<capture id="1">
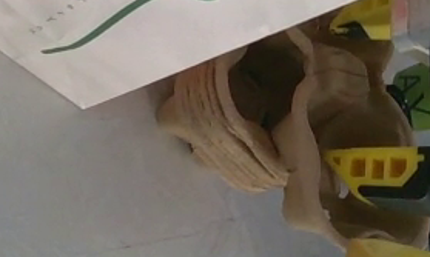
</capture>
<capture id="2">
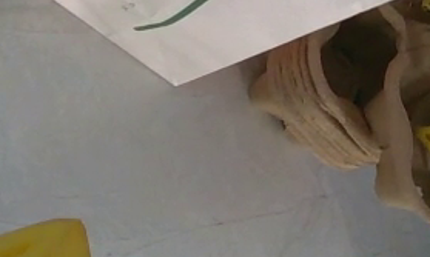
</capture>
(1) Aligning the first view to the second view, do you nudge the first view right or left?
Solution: right
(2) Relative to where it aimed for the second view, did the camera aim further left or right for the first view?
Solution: right
